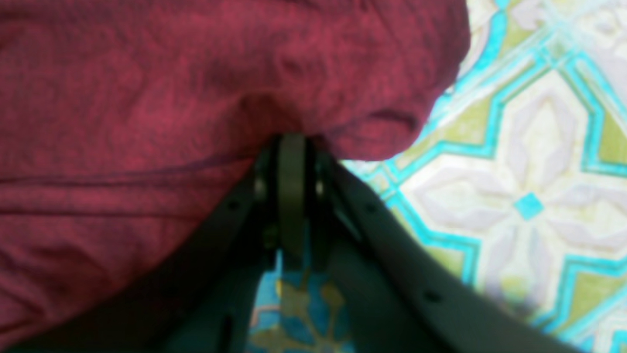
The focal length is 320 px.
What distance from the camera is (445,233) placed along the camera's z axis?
11.9cm

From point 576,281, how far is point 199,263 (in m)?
0.13

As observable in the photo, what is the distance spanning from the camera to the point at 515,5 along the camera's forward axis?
115 mm

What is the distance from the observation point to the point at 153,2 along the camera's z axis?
0.377ft

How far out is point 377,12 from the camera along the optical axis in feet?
0.35

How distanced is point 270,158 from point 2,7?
0.12 meters

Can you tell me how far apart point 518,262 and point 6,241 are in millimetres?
198

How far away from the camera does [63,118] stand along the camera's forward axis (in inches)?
4.76

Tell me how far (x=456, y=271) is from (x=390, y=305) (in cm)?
6.6

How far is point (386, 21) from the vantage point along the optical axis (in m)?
0.11

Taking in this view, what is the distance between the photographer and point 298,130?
0.11 meters

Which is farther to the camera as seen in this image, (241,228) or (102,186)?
(102,186)

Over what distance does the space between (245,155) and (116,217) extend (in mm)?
57

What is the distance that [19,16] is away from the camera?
0.12 metres

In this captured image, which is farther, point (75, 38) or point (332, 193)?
point (75, 38)

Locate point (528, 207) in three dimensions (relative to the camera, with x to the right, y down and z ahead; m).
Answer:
(0.075, 0.011, 0.116)

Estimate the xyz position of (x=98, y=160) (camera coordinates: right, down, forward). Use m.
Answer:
(-0.083, -0.006, 0.119)

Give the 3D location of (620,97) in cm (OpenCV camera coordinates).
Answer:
(10.4, -2.7, 11.2)

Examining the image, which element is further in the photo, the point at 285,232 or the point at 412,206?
the point at 412,206

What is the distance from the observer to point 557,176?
115mm

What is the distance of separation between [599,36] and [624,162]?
4.4cm
